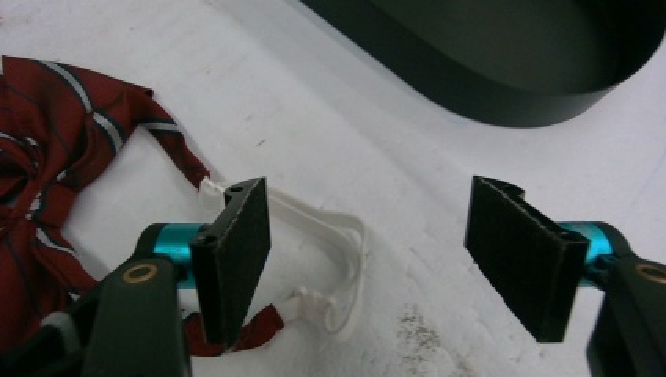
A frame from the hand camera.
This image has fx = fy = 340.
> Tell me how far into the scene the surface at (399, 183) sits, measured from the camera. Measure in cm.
15.8
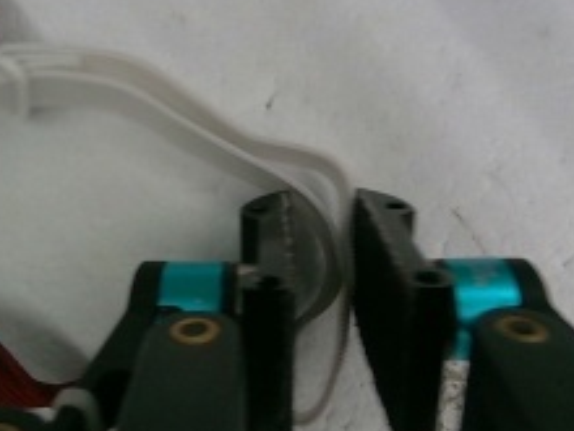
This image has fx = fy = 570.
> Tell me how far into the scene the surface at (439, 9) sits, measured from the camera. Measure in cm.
11.7
